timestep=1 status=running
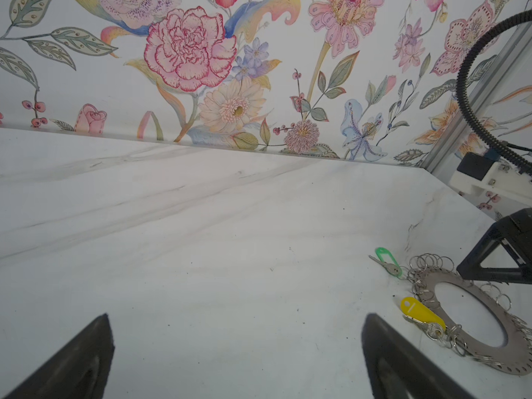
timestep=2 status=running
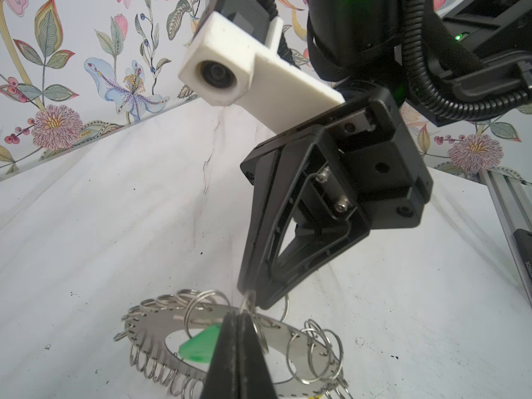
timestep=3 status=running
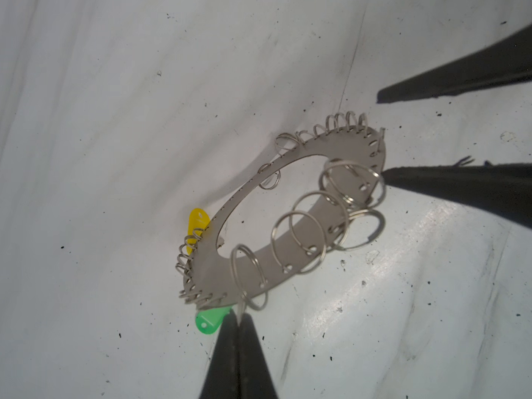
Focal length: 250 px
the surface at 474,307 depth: 0.24 m
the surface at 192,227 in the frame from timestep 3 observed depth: 0.23 m
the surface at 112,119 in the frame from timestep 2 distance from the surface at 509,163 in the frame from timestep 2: 0.87 m
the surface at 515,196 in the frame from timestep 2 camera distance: 0.56 m
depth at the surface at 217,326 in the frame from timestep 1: 0.25 m
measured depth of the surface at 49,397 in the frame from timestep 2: 0.19 m
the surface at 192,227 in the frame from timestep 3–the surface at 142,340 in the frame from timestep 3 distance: 0.12 m
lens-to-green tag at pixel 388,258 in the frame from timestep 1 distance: 0.42 m
